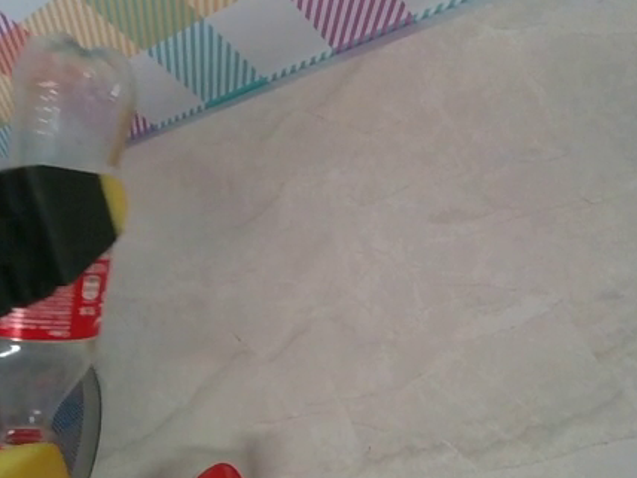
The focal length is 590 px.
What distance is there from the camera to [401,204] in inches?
16.67

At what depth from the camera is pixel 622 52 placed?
0.367 meters

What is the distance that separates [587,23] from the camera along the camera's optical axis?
0.393 m

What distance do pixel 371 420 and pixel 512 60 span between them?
0.272 meters

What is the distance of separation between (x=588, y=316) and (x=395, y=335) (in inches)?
4.78

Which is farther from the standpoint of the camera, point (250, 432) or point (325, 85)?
point (325, 85)

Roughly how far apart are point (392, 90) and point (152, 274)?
0.935 feet

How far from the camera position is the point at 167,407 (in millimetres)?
480

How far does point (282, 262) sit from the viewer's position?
47.2cm

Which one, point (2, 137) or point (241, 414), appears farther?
point (2, 137)

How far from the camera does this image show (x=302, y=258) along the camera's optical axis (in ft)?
1.510

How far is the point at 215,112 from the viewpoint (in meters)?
0.636

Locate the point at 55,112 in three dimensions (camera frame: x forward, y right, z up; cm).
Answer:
(31.4, -13.7, 6.6)

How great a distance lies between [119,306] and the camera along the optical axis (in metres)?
0.582

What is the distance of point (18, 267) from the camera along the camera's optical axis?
273mm

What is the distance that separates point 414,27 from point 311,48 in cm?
11.1

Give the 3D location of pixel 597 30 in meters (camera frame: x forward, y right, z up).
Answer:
(0.385, 0.188, 0.140)

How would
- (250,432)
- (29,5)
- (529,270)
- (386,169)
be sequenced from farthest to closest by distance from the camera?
(29,5) → (386,169) → (250,432) → (529,270)

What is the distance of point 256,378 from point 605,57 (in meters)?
0.328

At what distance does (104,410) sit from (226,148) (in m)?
0.269

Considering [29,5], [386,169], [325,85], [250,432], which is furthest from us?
[29,5]

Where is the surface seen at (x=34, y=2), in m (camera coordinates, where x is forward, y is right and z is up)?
(0.571, -0.268, 0.224)

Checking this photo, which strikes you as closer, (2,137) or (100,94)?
(100,94)
